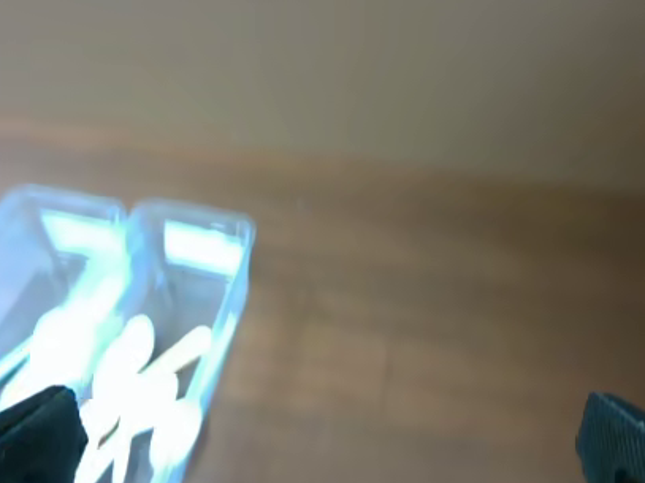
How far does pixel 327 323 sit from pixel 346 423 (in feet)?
0.368

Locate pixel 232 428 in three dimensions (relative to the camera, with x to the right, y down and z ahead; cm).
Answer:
(-8.5, 17.6, 48.9)

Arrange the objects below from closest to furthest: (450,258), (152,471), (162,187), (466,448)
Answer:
(152,471)
(466,448)
(450,258)
(162,187)

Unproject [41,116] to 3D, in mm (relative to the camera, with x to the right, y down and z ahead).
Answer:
(-418, -187, 763)

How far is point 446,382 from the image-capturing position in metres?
0.534

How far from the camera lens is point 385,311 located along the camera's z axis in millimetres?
586

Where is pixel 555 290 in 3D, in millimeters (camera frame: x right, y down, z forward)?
(283, 59, 620)

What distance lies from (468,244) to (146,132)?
488mm

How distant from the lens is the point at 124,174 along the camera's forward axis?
0.702 meters

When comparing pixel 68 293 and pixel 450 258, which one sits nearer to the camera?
pixel 68 293

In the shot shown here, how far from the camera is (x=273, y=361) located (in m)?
0.537

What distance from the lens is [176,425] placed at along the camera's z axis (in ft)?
1.552

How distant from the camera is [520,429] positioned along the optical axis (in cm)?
50.5

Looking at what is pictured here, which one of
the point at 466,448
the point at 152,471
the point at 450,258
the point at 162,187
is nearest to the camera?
the point at 152,471

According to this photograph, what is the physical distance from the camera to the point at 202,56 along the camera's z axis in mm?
651

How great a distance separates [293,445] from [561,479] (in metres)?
0.251

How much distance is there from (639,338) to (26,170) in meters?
0.800

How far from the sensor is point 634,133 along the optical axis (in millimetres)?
660

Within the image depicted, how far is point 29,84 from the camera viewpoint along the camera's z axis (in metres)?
0.721

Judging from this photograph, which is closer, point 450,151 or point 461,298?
point 461,298

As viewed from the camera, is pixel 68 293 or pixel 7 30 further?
pixel 7 30

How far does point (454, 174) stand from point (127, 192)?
45.5 cm

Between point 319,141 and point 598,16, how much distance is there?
37.5cm
